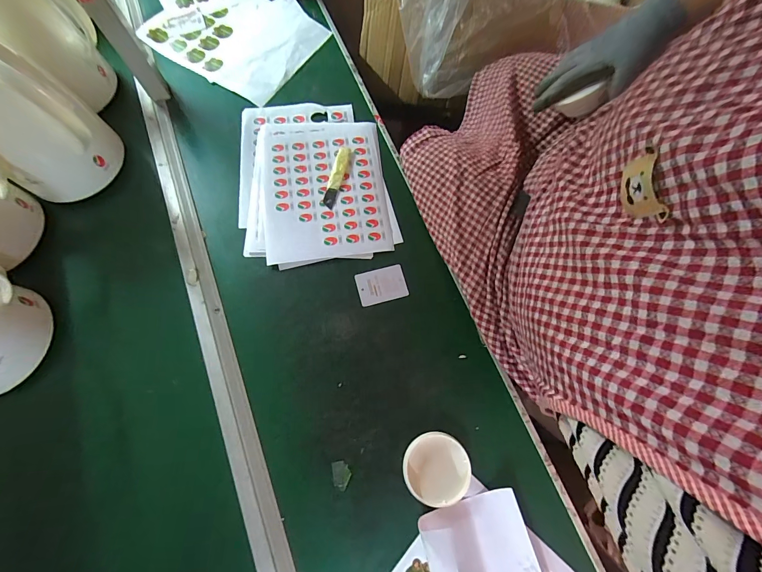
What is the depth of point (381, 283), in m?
0.50
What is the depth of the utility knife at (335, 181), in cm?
54.3
